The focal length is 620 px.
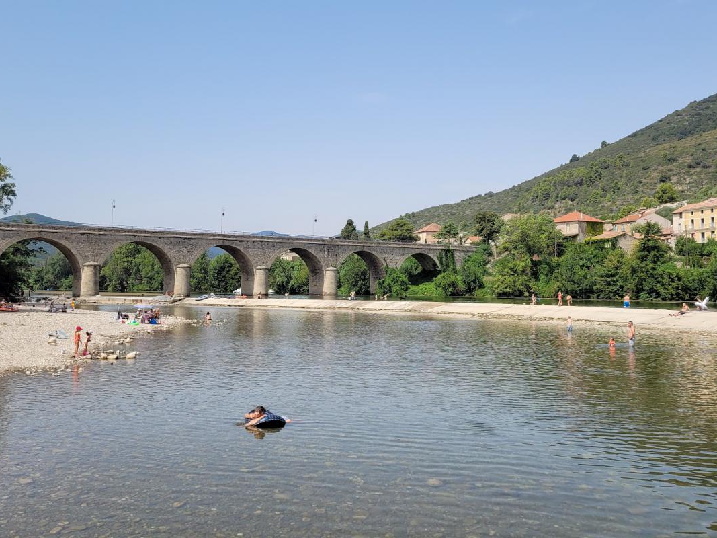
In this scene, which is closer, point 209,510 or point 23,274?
point 209,510

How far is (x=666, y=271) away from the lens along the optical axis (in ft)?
205

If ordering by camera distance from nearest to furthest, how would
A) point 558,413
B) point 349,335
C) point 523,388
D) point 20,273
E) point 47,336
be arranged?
point 558,413 → point 523,388 → point 47,336 → point 349,335 → point 20,273

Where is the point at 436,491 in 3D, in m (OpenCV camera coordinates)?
(1.18, 3.38, 9.47)

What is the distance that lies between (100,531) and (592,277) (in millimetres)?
68174

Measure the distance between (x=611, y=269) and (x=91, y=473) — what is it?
66540 millimetres

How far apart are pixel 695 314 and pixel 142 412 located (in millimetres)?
38641

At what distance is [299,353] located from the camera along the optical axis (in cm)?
2632

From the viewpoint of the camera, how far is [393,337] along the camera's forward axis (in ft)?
112

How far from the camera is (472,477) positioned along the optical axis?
10.1m

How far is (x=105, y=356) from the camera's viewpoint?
2304 centimetres

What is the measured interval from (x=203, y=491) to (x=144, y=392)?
8188mm

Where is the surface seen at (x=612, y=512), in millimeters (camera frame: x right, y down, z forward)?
(3505, 3369, 8707)

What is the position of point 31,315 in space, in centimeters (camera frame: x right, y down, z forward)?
(-2070, 292, 3833)

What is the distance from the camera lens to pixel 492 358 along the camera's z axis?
81.5 feet

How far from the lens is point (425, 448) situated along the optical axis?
11.7 metres

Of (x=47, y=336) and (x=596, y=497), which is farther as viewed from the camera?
(x=47, y=336)

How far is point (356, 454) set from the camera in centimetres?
1131

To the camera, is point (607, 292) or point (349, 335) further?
point (607, 292)

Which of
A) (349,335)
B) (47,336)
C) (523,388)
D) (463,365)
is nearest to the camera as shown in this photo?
(523,388)

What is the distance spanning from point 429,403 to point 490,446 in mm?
4004

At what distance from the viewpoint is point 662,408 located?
15525 mm

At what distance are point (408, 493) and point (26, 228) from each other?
5728 cm
